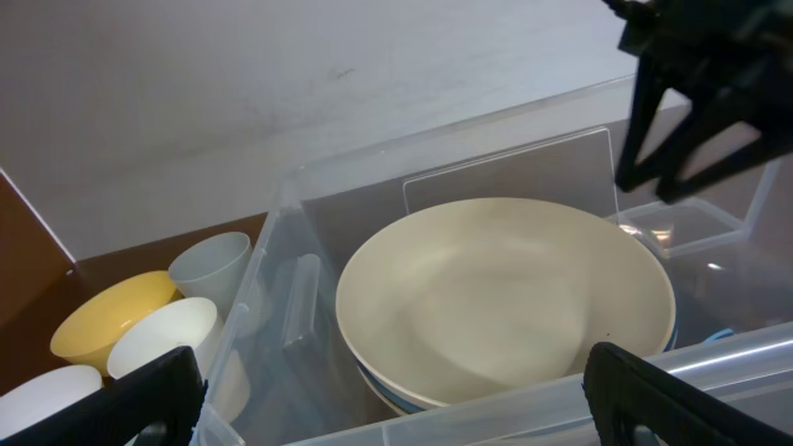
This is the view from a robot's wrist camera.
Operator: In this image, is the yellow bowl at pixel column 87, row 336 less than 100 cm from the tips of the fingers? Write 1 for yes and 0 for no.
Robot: 1
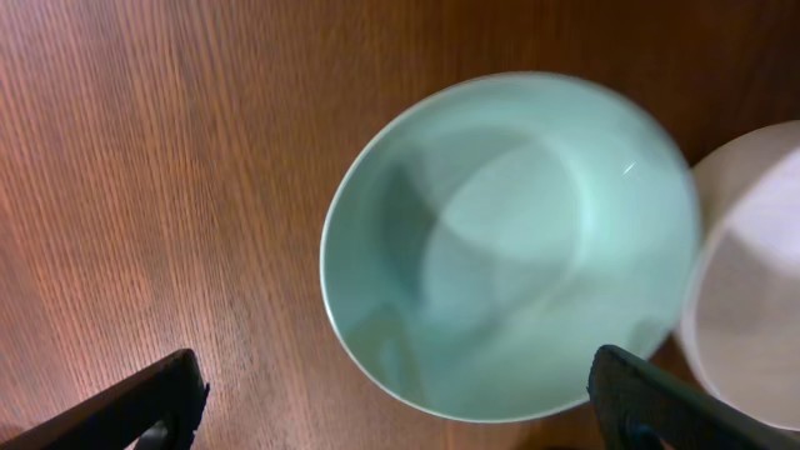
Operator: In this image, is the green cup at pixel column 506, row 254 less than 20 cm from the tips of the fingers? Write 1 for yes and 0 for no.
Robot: 1
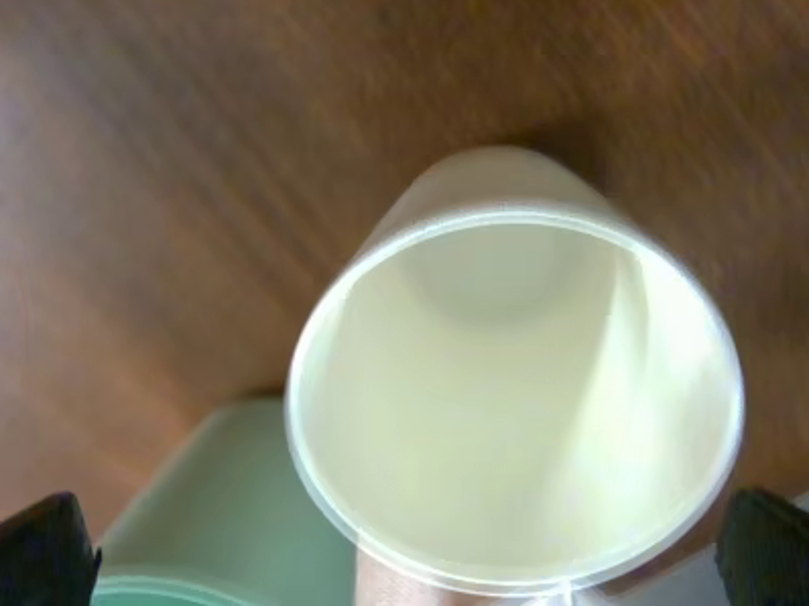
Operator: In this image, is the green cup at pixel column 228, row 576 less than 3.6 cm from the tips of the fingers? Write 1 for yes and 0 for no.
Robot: 0
